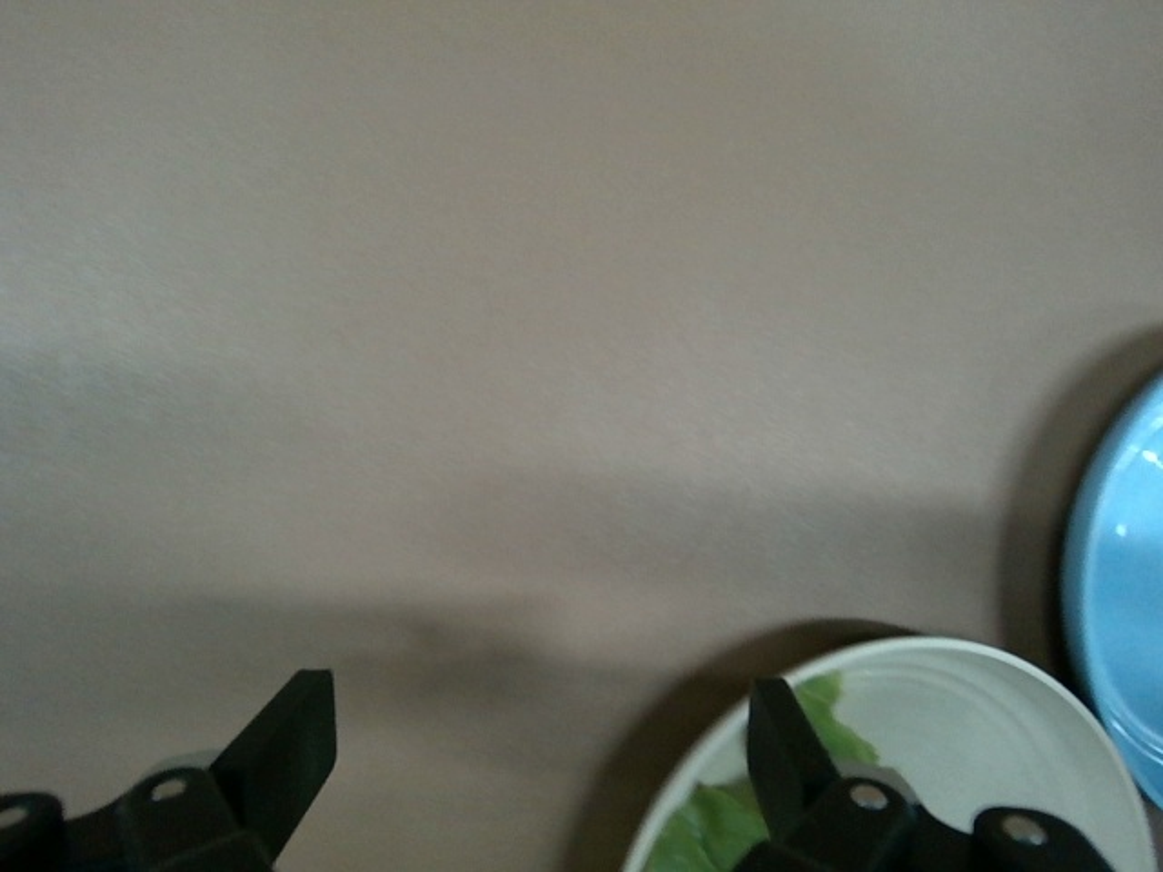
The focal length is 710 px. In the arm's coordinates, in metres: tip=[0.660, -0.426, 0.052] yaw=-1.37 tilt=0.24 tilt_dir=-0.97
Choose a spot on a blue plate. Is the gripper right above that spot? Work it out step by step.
Blue plate: at (1113, 573)
Going straight down, the gripper lands at: (515, 647)
Error right in the image ≈ 0.222 m
Error up in the image ≈ 0.010 m
Image right, in the arm's axes = (cos(yaw), sin(yaw)) = (cos(-1.37), sin(-1.37)) = (0.199, -0.980)
Image up, in the arm's axes = (-sin(yaw), cos(yaw)) = (0.980, 0.199)
Move = error right × image right + error up × image up = 0.222 × (0.199, -0.980) + 0.010 × (0.980, 0.199) = (0.054, -0.216) m
New position = tip + move = (0.660, -0.426) + (0.054, -0.216) = (0.714, -0.642) m
Length of the move = √(0.054² + (-0.216)²) = 0.223 m
Lined up (within 0.02 m)? 0.223 ≥ 0.02, so no
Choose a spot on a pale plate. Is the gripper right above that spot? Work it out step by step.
Pale plate: at (974, 725)
Going straight down, the gripper lands at: (515, 647)
Error right in the image ≈ 0.157 m
Error up in the image ≈ -0.038 m
Image right, in the arm's axes = (cos(yaw), sin(yaw)) = (cos(-1.37), sin(-1.37)) = (0.199, -0.980)
Image up, in the arm's axes = (-sin(yaw), cos(yaw)) = (0.980, 0.199)
Move = error right × image right + error up × image up = 0.157 × (0.199, -0.980) + (-0.038) × (0.980, 0.199) = (-0.006, -0.161) m
New position = tip + move = (0.660, -0.426) + (-0.006, -0.161) = (0.654, -0.587) m
Length of the move = √((-0.006)² + (-0.161)²) = 0.161 m
Lined up (within 0.02 m)? 0.161 ≥ 0.02, so no
